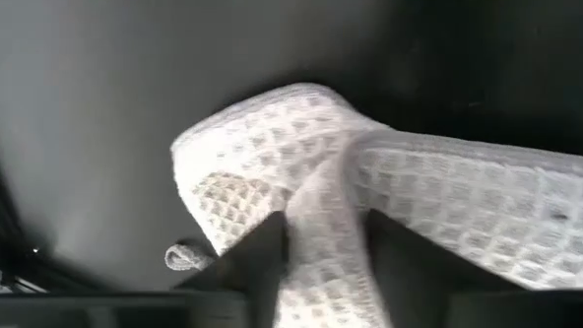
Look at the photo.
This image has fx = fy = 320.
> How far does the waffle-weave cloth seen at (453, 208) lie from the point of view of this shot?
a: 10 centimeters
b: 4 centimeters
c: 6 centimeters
a
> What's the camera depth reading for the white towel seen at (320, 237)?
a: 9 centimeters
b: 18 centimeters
a
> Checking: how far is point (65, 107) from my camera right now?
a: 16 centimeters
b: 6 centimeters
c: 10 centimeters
a
